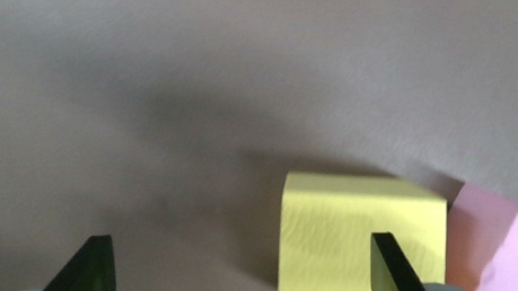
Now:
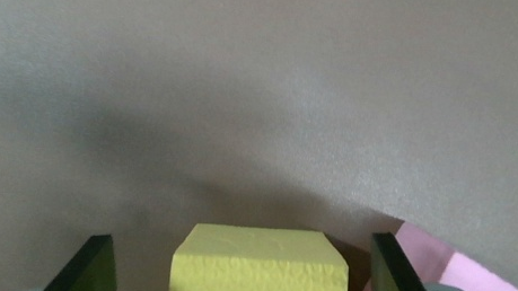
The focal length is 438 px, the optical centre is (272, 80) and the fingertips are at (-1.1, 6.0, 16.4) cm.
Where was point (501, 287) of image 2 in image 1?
out of view
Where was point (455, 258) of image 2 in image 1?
out of view
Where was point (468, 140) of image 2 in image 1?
out of view
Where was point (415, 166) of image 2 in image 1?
[493, 124]
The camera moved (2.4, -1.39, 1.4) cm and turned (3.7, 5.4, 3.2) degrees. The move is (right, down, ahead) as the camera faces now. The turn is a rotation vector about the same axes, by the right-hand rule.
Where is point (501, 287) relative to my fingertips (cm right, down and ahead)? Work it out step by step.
Same point in image 1: out of view, so can't triangulate
Depth ≈ 17.2 cm
Right of the camera = (x - centre x) · depth / focal length = (501 - 272) · 17.2 / 438 = 9.0 cm
Down from the camera = (y - centre y) · depth / focal length = (287 - 80) · 17.2 / 438 = 8.1 cm
Offset = (right, down, depth) - fingertips = (9.0, 8.1, 17.2) - (-1.1, 6.0, 16.4) = (10.1, 2.1, 0.8) cm
Between the fingers? no
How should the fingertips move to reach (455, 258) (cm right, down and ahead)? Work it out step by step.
Same point in image 1: out of view, so can't triangulate
Depth ≈ 18.1 cm
Right of the camera = (x - centre x) · depth / focal length = (455 - 272) · 18.1 / 438 = 7.6 cm
Down from the camera = (y - centre y) · depth / focal length = (258 - 80) · 18.1 / 438 = 7.4 cm
Offset = (right, down, depth) - fingertips = (7.6, 7.4, 18.1) - (-1.1, 6.0, 16.4) = (8.7, 1.4, 1.7) cm
Between the fingers? no
